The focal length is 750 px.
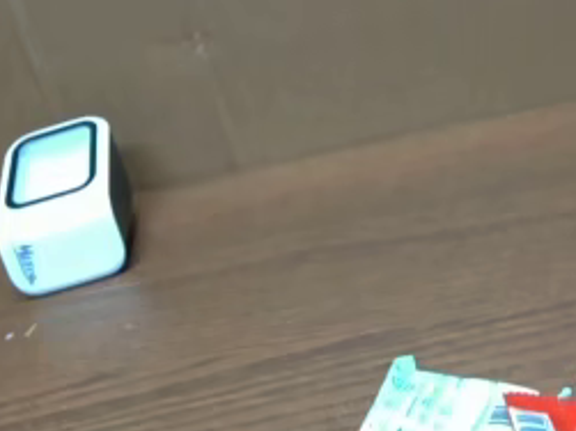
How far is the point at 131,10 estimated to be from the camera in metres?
0.602

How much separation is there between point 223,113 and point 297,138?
67 mm

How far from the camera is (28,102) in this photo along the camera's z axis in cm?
65.8

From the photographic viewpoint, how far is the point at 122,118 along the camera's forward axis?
0.654m

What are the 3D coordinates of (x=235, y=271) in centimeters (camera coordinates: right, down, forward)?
(-3.6, 3.8, 50.9)

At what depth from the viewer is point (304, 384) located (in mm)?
391

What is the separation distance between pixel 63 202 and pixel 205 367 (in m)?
0.184

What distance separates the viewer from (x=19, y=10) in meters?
0.615

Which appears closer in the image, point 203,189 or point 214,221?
point 214,221

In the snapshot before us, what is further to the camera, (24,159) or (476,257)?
(24,159)

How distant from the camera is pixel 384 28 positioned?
58.5cm

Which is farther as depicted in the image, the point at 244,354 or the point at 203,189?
the point at 203,189

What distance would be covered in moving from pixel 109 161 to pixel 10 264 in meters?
0.104

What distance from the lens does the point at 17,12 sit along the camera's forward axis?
616 millimetres

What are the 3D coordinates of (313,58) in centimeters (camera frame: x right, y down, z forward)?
(2.0, -12.9, 60.4)

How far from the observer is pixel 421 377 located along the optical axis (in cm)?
33.9

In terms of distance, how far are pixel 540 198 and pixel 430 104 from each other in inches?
6.32

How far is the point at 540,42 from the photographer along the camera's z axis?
1.888 feet

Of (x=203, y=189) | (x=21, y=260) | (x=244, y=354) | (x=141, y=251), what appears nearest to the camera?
(x=244, y=354)

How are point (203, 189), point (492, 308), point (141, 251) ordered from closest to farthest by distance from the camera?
point (492, 308)
point (141, 251)
point (203, 189)

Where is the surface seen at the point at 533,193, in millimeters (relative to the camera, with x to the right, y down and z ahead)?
(160, -15, 487)

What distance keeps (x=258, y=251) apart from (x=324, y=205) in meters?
0.066

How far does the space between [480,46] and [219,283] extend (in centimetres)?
27.8
